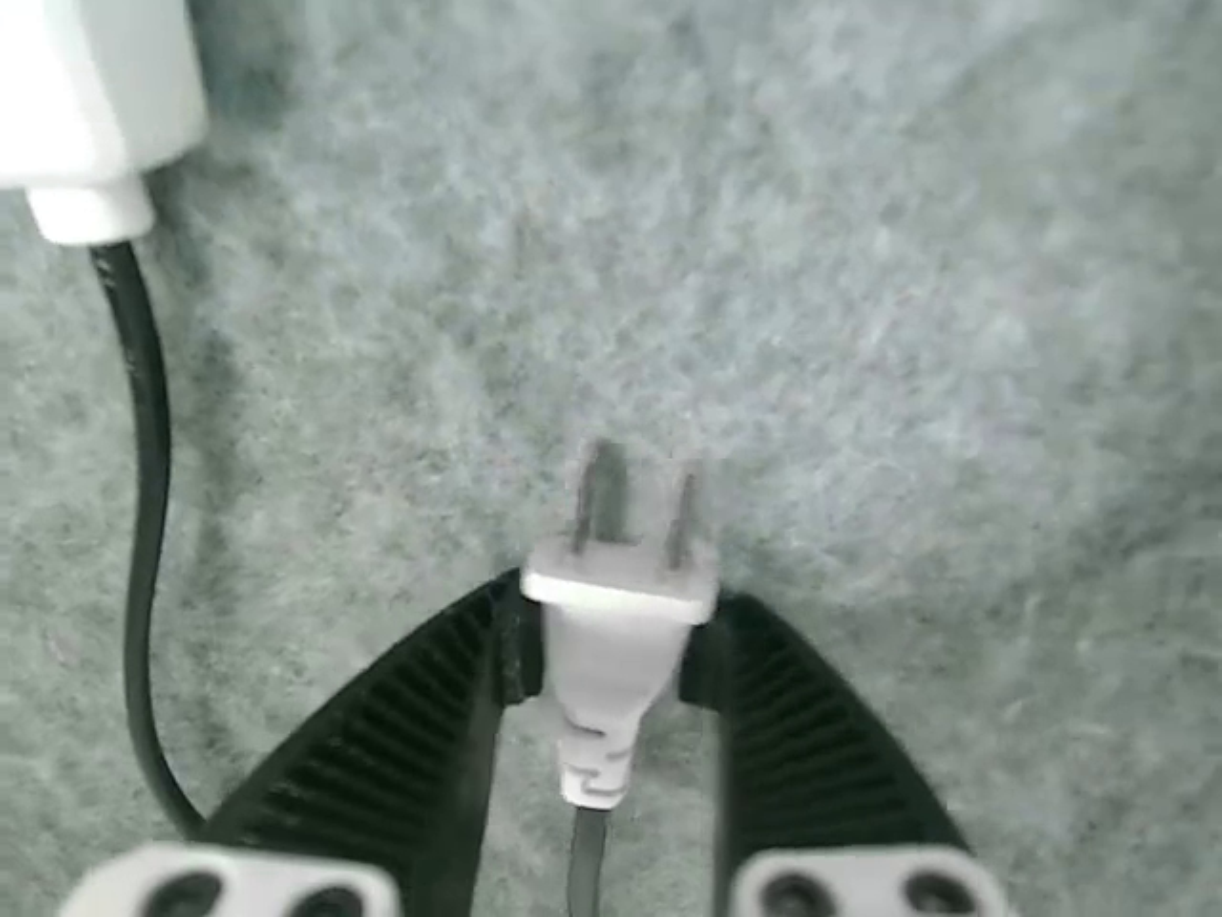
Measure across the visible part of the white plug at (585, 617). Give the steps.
Actual span ~ 2.3 cm
Edge pixels: (522, 587), (679, 662)
Span in the image = sqrt((679 - 522)**2 + (662 - 587)**2) = 174 px
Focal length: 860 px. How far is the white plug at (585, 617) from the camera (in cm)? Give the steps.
Distance = focal length * actual span / span in the image = 860 * 2.3 / 174 = 11.4 cm
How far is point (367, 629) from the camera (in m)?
0.128
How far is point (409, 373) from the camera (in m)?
0.108
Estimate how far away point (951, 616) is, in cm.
11.4
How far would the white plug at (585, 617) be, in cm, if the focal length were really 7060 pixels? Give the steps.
Distance = focal length * actual span / span in the image = 7060 * 2.3 / 174 = 93.3 cm
